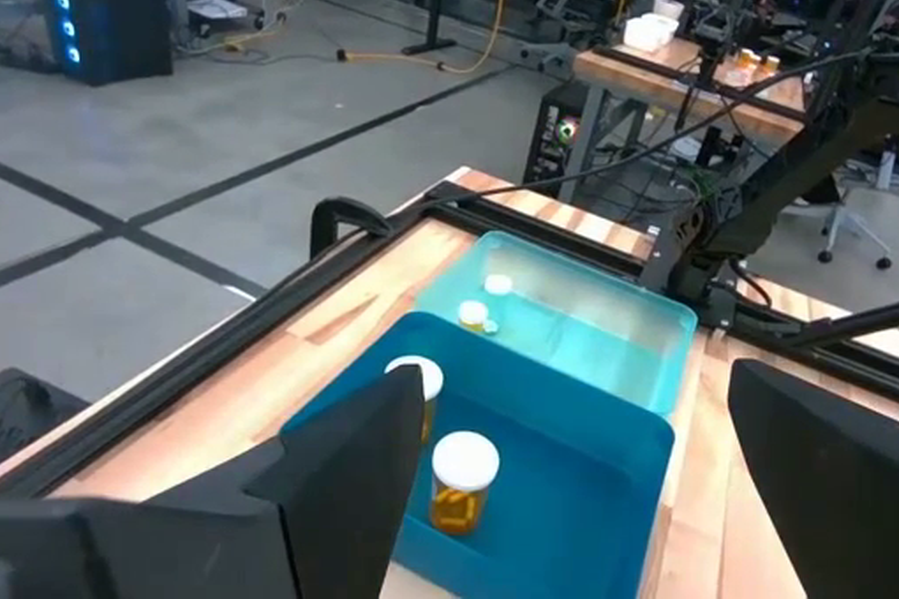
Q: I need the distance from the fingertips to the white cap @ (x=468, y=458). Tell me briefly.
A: Around 31.1 centimetres to the white cap @ (x=468, y=458).
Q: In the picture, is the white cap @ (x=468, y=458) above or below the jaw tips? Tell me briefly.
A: The white cap @ (x=468, y=458) appears below the jaw tips in the picture.
